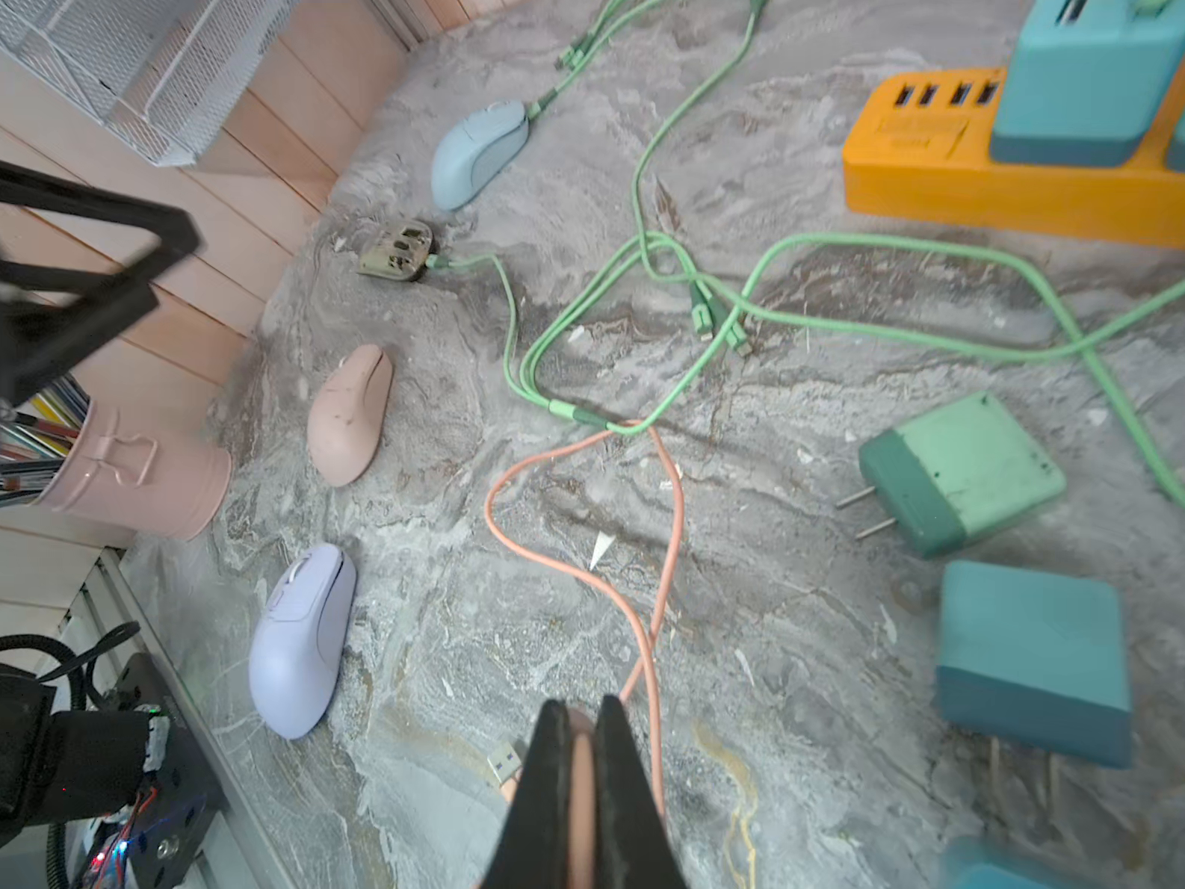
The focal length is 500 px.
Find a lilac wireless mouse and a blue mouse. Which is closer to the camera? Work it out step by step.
Lilac wireless mouse: pixel (301, 630), depth ≈ 30.5 cm
Blue mouse: pixel (486, 138), depth ≈ 42.3 cm
Comparison: 30.5 < 42.3
Closer to the camera: lilac wireless mouse
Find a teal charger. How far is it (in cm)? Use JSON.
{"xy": [1033, 683], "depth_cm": 14.3}
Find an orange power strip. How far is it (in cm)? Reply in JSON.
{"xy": [919, 166], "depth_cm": 21.5}
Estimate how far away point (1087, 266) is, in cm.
19.5
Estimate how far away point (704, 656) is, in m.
0.21
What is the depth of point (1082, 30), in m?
0.16
